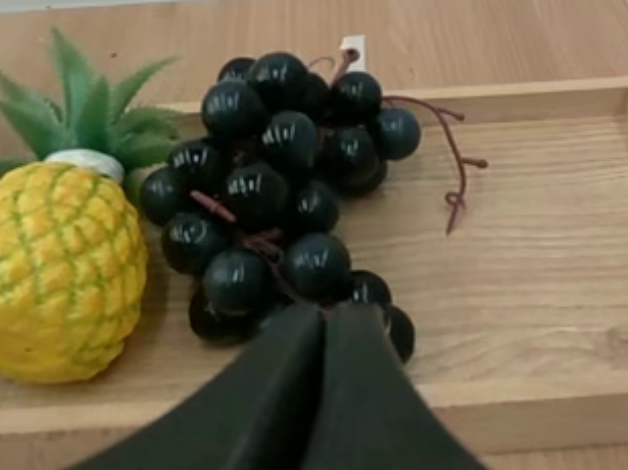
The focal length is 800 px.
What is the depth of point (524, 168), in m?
0.33
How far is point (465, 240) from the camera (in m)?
0.29
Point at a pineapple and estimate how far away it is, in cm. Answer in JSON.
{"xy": [39, 264], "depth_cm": 22.0}
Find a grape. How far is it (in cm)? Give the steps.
Pixel: (277, 186)
Edges: (232, 172), (279, 220)
Size in pixels = sqrt((279 - 232)^2 + (220 - 172)^2) = 67 px
Real size: about 2.1 cm
Depth = focal length * real size / size in pixels = 800 * 2.1 / 67 = 25.1 cm
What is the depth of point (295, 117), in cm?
26.7
